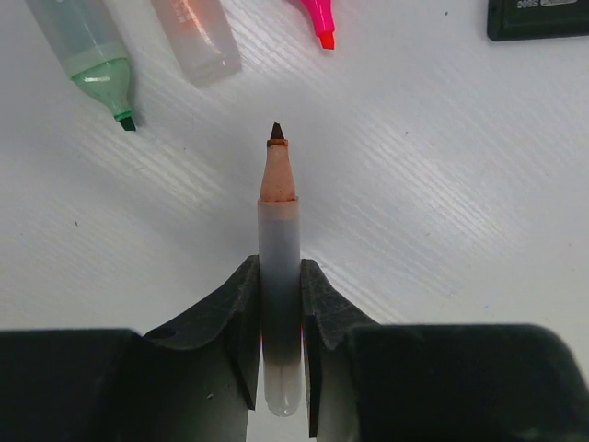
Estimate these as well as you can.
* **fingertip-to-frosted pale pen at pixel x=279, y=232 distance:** 0.033m.
